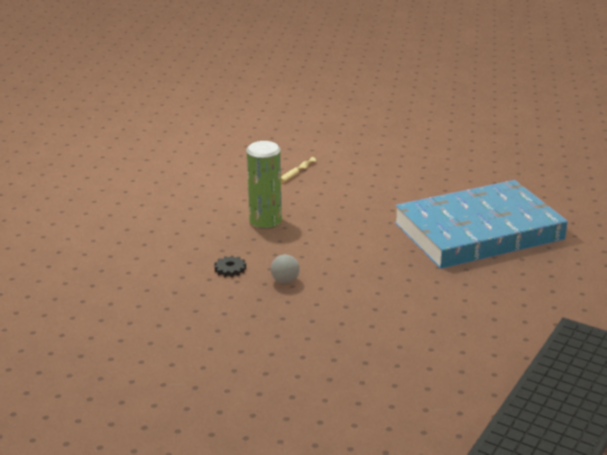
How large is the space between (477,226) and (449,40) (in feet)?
3.060

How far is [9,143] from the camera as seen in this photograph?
6.376 feet

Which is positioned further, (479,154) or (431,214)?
(479,154)

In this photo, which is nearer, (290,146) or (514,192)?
(514,192)

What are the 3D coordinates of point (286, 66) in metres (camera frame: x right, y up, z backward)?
(-0.037, 0.354, -2.276)

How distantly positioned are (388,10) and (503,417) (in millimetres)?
1579

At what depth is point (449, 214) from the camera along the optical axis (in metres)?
1.626

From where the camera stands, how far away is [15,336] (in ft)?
4.624

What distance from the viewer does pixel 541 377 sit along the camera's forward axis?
129.5 centimetres

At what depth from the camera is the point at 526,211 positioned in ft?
5.355

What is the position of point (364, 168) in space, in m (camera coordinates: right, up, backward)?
(0.109, 0.106, -1.843)

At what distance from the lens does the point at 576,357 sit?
4.363 ft

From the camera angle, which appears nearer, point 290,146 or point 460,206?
point 460,206

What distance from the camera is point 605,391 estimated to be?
1271 mm

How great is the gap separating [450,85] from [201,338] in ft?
3.278

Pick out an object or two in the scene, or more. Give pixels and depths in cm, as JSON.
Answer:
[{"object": "can", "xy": [264, 184], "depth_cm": 161.2}]

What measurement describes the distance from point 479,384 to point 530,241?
35.8 cm

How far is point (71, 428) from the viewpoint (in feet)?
4.081
